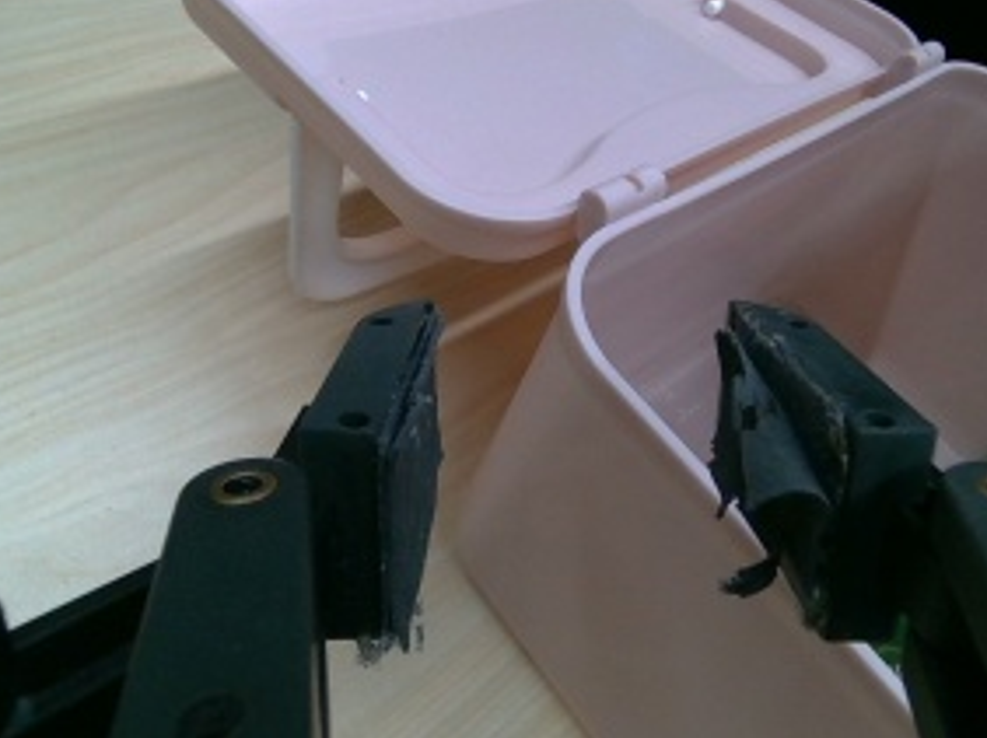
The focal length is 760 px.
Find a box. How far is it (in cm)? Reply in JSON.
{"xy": [575, 71], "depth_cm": 25.3}
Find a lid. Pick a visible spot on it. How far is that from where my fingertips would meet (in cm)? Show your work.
Where the fingertips would meet: pixel (582, 375), depth ≈ 11.4 cm
Lid: pixel (526, 54), depth ≈ 25.4 cm
Ahead = object depth − fingertip depth = 25.4 − 11.4 = 14.0 cm
Right of the fingertips ≈ -0.7 cm
Down from the fingertips ≈ -9.8 cm
Distance = √(ahead² + right² + down²) = √(14.0² + (-0.7)² + (-9.8)²) = 17.1 cm
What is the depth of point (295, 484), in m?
0.071
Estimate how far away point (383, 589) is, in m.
0.077
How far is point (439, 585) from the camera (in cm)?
23.3
